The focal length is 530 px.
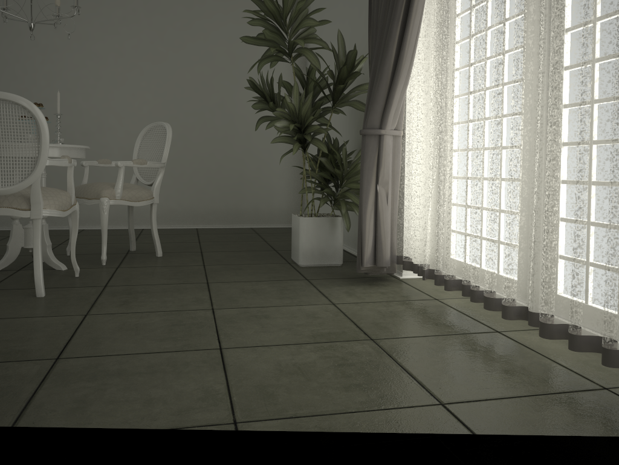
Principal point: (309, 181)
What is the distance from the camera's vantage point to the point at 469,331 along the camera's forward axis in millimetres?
2333

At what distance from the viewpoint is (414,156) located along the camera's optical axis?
3.18m

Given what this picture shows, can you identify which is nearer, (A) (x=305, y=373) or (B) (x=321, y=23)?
(A) (x=305, y=373)

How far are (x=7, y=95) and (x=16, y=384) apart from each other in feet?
5.05

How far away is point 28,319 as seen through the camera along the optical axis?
7.88 feet

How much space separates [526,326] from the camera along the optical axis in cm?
243

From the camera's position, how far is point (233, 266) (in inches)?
149

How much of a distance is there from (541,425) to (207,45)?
543 centimetres

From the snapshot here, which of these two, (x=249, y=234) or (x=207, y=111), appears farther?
(x=207, y=111)

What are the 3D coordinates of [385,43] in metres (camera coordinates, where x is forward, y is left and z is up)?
(3.03, -0.43, 0.78)

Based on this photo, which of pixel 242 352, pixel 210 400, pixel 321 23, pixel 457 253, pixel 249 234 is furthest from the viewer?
pixel 249 234

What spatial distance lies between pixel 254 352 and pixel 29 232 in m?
2.27

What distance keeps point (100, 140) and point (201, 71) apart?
4.45 feet

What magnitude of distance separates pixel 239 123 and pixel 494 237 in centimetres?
432

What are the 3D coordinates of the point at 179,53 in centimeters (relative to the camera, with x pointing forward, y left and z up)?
(602, 147, 145)

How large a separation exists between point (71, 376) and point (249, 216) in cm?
450

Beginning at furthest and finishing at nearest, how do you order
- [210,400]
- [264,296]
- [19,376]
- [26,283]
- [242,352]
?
[26,283] → [264,296] → [242,352] → [19,376] → [210,400]

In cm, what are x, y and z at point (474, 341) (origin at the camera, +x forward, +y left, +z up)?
(220, -68, -66)

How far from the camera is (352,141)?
457cm

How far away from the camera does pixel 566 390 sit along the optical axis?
1.72 m

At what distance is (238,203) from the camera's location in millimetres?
6217

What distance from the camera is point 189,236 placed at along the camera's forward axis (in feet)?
17.6
